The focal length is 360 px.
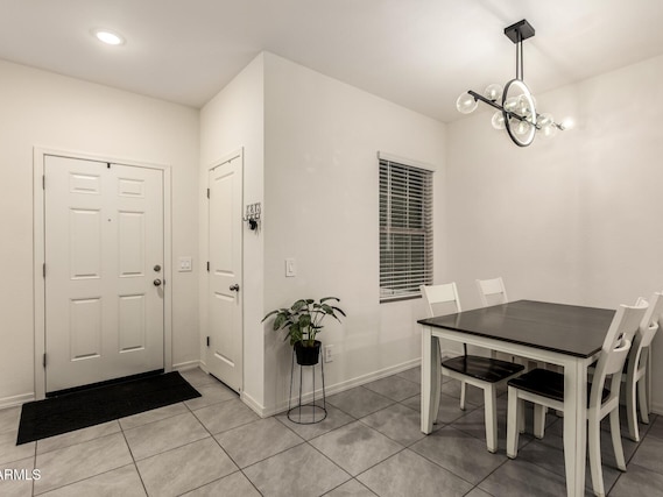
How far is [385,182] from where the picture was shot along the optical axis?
3.62 metres

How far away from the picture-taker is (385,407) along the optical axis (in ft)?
9.32

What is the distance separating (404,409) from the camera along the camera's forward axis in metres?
2.81

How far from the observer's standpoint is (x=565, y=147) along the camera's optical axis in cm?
328

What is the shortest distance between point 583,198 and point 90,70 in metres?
4.33

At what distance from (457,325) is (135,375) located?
298 cm

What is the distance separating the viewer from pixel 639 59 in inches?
113

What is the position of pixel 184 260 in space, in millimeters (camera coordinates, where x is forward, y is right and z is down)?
(3717, -1505, 121)

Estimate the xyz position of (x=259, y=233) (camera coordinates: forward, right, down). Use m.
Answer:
(2.77, -0.55, -0.12)

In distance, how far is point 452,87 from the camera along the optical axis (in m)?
3.37

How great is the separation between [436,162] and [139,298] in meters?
3.44

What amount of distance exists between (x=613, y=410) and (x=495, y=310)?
95 centimetres

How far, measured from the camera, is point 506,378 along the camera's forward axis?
88.6 inches

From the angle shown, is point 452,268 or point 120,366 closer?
point 120,366

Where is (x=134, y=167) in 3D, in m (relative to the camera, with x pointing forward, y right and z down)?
(3.42, -1.86, -0.77)

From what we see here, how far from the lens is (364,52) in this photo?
9.11 ft

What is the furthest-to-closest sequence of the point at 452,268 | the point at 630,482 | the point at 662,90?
the point at 452,268 → the point at 662,90 → the point at 630,482

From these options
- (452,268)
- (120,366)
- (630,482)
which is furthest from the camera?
(452,268)

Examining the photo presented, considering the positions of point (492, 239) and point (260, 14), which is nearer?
point (260, 14)

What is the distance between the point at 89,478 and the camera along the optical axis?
77.2 inches

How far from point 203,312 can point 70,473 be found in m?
1.83

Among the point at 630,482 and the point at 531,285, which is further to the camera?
the point at 531,285

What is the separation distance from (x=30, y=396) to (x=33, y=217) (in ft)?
4.78
